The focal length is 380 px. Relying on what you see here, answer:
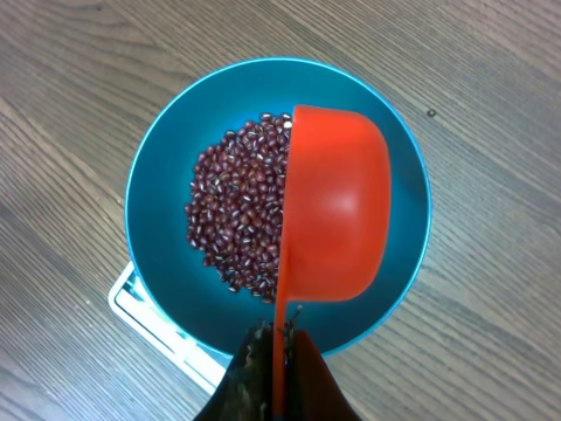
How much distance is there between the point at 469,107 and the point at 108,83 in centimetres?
30.2

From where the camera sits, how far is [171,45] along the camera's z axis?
1.070 feet

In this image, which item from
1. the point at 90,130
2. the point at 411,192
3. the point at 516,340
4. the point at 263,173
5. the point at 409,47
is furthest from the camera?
the point at 90,130

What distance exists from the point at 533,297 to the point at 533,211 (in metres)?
0.066

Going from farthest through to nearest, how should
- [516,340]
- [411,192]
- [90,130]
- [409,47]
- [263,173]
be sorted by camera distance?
[90,130], [409,47], [516,340], [263,173], [411,192]

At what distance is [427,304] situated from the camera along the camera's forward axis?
289 mm

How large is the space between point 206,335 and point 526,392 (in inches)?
9.63

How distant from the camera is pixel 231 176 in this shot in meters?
0.255

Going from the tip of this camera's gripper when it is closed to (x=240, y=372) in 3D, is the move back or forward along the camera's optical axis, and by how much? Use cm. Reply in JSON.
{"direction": "back", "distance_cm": 2.6}

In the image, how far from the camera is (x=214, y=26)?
0.324 meters

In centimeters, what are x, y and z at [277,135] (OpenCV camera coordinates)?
(-0.2, -5.1, 25.5)

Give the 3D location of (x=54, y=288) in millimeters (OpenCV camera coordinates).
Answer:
(-190, 65, 320)

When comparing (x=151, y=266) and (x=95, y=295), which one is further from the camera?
(x=95, y=295)

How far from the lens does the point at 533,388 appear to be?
0.910 ft

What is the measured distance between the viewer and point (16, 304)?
323 mm

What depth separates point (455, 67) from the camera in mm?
301

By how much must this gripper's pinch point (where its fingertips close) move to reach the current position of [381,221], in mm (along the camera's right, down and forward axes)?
(26, -31, 7)

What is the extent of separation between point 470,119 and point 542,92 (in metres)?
0.060

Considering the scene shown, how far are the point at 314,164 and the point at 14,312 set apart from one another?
0.338 metres

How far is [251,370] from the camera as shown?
0.230 feet

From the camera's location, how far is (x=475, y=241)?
0.949 ft

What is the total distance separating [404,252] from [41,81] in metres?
0.336

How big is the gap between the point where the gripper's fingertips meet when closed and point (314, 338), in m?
0.127

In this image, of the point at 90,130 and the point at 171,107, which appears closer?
the point at 171,107

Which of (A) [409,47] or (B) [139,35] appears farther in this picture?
(B) [139,35]

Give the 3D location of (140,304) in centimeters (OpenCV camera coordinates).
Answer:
(-10.8, 7.3, 29.5)

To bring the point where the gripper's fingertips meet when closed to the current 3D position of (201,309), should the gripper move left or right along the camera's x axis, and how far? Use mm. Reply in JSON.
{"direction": "left", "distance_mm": 49}
